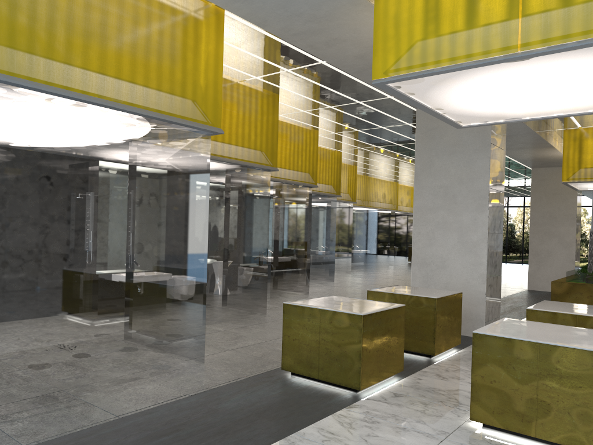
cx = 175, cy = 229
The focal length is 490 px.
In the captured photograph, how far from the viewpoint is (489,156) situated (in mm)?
11028

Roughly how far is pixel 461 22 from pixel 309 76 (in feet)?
20.5

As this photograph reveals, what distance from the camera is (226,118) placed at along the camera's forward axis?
462 inches

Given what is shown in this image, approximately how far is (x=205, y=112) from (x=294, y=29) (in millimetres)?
1826

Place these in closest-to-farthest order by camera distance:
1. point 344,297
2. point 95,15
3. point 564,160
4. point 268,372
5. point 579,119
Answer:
point 95,15
point 268,372
point 344,297
point 579,119
point 564,160

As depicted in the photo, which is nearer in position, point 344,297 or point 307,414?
point 307,414

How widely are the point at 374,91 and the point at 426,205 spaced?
3.18 m

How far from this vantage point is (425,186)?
11970 millimetres

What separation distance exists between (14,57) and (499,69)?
18.0 ft

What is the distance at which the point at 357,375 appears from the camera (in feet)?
22.4

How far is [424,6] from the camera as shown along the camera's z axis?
5.72 m

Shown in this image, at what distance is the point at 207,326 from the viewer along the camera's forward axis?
1140cm

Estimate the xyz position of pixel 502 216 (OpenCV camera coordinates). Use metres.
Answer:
(7.88, -0.33, 11.92)

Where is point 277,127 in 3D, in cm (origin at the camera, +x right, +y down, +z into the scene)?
(272, -275, 1322)

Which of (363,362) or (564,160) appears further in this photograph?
(564,160)

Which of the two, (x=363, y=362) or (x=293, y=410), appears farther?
(x=363, y=362)

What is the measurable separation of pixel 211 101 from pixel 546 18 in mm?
4451

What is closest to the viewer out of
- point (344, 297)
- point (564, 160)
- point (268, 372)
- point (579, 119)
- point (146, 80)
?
point (146, 80)

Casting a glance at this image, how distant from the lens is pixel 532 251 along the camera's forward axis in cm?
2177

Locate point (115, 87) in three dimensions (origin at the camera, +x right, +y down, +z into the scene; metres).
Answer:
(-0.82, -1.93, 6.71)

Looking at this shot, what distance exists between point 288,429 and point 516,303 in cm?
1547

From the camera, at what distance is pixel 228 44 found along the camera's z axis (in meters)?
9.78

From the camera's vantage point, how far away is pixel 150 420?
18.9 ft
